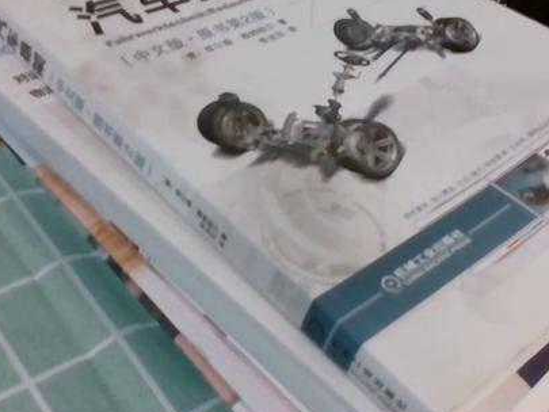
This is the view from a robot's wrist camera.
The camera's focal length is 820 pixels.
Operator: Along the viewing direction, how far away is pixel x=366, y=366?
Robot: 10.1 inches.
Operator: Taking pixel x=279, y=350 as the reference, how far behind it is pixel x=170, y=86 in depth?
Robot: 2.5 inches.
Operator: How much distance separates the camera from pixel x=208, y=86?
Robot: 13.3 inches.
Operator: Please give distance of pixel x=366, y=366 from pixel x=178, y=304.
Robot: 3.2 inches.
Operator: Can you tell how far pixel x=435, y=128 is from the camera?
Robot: 13.3 inches.
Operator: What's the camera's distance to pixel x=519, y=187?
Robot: 12.4 inches.
